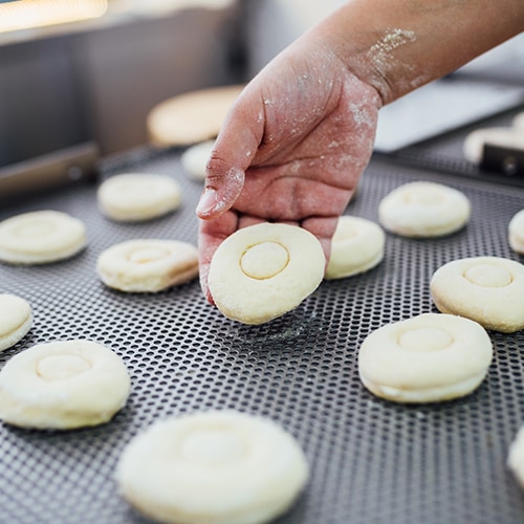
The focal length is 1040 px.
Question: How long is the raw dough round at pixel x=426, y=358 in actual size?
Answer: 7.4 centimetres.

